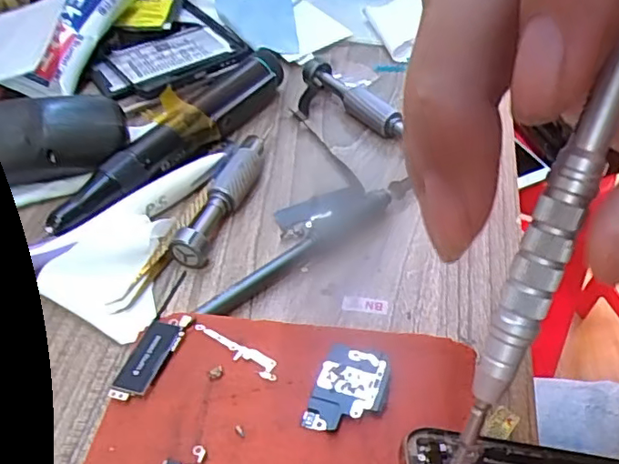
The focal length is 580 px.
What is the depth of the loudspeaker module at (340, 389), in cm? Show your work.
Edge pixels: (312, 389), (389, 389)
Real size ≈ 2.4 cm
Size in pixels = 389 − 312 = 77 px
Depth = focal length × real size ÷ size in pixels = 580 × 2.4 ÷ 77 = 18.1 cm
